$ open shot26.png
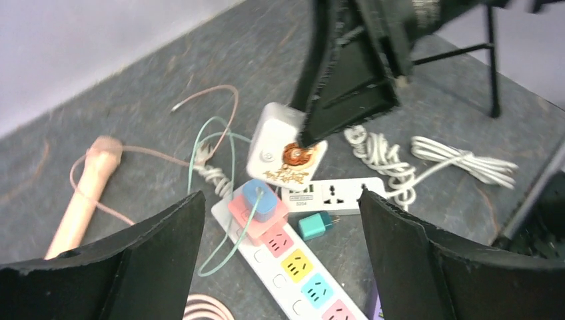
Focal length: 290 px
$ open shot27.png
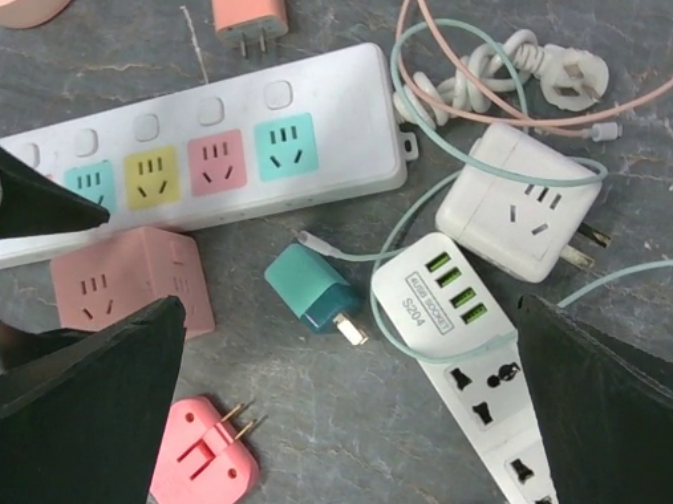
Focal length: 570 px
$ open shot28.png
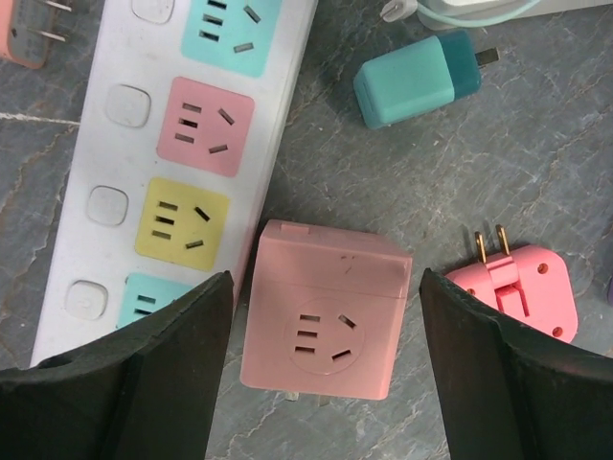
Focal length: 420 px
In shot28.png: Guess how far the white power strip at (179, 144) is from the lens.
Close to 17.4 centimeters.

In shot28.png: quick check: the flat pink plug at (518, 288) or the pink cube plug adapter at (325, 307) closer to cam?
The pink cube plug adapter is in front.

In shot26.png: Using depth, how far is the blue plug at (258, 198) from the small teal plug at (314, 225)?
approx 12.3 centimeters

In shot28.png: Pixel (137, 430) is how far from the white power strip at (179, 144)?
Around 12.3 centimeters.

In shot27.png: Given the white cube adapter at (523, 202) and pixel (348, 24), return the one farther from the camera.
It's pixel (348, 24).

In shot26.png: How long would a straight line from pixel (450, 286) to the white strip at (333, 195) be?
approx 37.4 centimeters

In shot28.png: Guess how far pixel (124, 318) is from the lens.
Around 18.4 centimeters.

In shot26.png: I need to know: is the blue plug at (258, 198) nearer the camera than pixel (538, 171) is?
yes

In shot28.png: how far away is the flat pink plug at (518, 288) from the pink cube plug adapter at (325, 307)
Approximately 11.3 centimeters.

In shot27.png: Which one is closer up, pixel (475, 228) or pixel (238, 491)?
Closer: pixel (475, 228)

